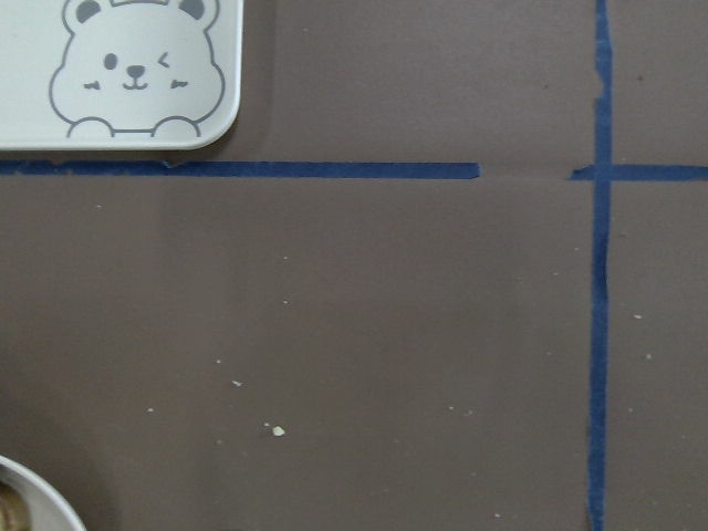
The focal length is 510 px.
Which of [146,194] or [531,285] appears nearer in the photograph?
[531,285]

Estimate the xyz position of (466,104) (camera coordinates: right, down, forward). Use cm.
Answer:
(6.8, -9.8, 31.5)

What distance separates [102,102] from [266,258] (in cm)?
14.8

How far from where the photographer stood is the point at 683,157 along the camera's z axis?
304mm

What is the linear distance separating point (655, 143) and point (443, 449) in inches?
8.78

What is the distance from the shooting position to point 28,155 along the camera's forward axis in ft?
1.095

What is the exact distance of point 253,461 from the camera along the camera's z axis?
1.026 feet

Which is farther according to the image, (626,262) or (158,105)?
(158,105)

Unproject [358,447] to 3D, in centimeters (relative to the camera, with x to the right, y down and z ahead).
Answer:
(0.2, 11.1, 30.9)

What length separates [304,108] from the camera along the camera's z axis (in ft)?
1.057

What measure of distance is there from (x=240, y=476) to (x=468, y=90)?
0.275m

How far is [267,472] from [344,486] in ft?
0.157

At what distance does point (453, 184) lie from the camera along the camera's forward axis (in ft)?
1.026

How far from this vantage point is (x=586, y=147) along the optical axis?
0.308 meters

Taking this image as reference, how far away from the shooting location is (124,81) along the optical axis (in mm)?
330

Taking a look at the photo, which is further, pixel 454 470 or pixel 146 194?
pixel 146 194

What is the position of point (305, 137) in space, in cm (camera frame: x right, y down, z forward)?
(-3.1, -7.9, 32.1)

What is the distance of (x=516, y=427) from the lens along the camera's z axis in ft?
0.993

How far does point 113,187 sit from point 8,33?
0.129 meters

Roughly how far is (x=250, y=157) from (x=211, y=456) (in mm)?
187

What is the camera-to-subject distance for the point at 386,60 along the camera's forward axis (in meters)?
0.320
